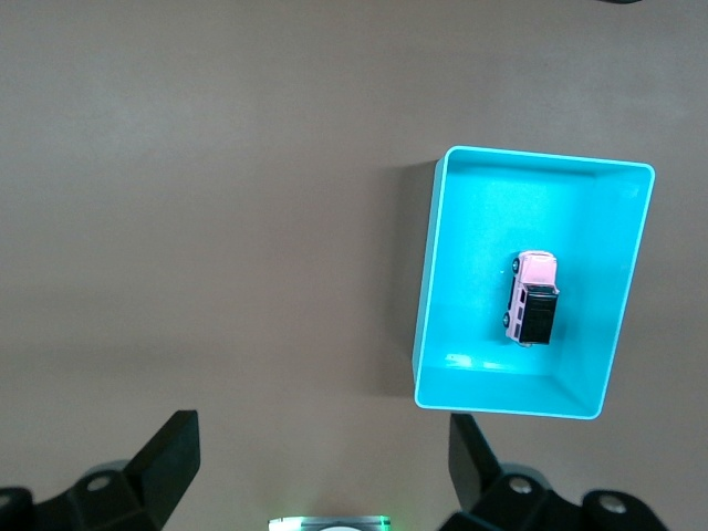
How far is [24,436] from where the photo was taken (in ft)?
2.049

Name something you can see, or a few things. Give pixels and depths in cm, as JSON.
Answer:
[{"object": "pink jeep toy", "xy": [532, 299], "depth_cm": 54.6}, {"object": "turquoise bin", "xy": [428, 288], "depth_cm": 49.9}]

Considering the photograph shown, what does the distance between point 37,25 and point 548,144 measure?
2.131ft

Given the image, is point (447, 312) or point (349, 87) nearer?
point (349, 87)

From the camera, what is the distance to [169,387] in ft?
2.008

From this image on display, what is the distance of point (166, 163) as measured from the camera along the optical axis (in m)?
0.549

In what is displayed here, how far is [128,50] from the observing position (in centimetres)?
52.2

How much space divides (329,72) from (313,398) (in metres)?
0.442

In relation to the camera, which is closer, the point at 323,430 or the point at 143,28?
the point at 143,28

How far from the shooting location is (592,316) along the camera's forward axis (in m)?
0.552

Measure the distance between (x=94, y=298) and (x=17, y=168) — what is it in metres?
0.191

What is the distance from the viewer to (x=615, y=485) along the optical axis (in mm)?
650

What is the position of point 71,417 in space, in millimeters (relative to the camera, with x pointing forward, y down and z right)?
(620, 220, -418)

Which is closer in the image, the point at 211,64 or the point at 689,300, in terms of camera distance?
the point at 211,64

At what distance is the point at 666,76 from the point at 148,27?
0.646 m

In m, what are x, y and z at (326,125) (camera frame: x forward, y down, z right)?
(0.542, -0.180, -0.038)

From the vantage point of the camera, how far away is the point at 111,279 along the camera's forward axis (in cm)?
57.9

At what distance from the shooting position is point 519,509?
0.096 meters
